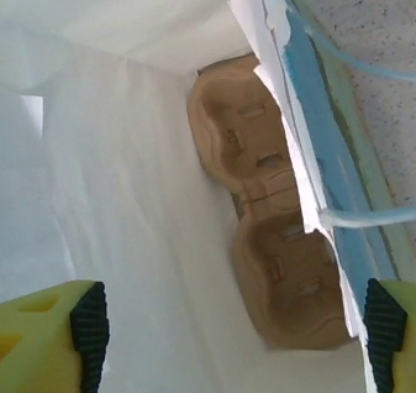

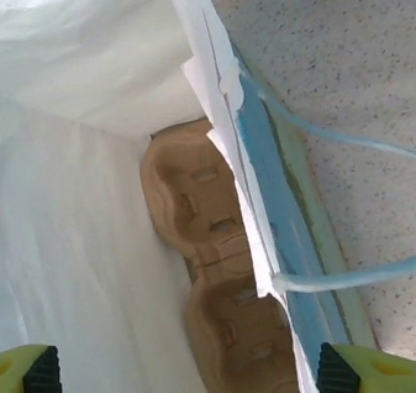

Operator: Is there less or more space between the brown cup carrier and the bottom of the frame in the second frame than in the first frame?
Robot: less
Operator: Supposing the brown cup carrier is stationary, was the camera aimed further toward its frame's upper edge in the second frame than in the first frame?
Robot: yes
